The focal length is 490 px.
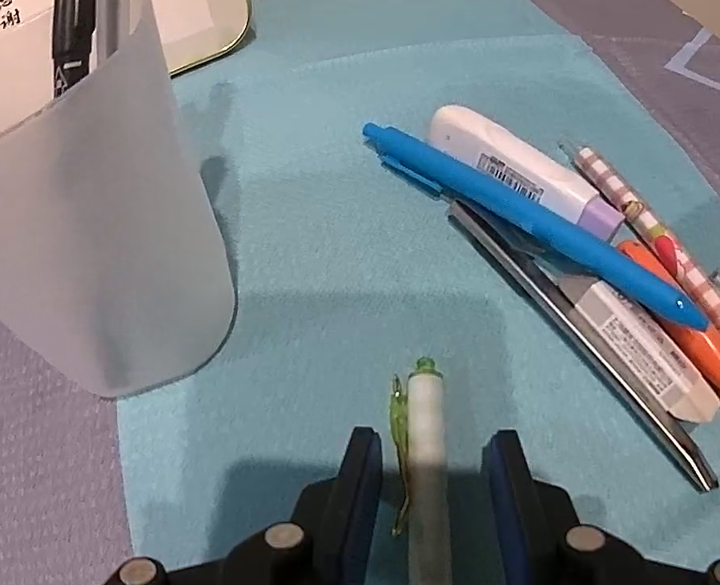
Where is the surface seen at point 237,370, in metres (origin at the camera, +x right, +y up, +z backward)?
(-0.037, -0.022, -0.142)

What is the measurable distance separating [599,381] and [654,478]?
3.4 centimetres

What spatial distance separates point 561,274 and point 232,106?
0.536 feet

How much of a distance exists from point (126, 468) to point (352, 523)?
8.2 centimetres

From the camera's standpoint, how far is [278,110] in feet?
0.685

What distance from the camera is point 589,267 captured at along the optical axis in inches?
5.45

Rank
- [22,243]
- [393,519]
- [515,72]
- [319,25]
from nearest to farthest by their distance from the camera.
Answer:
[22,243]
[393,519]
[515,72]
[319,25]

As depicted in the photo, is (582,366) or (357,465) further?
(582,366)

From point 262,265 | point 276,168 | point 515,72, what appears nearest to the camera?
point 262,265

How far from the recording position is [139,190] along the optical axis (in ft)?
0.309

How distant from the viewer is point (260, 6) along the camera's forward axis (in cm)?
27.9

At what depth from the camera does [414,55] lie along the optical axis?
23.1 cm

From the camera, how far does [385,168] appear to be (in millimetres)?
184

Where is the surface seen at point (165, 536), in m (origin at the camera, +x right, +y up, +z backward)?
(-0.056, -0.065, -0.115)

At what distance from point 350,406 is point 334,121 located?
0.125m

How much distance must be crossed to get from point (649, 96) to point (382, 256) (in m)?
0.180

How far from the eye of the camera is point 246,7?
0.764 feet

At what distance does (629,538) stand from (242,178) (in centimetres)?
18.1

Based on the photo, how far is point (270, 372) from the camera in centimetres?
14.1

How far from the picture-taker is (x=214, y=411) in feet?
0.443

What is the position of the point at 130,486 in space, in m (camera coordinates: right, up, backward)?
(-0.069, -0.054, -0.123)

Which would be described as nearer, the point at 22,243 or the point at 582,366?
the point at 22,243

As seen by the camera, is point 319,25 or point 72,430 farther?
point 319,25
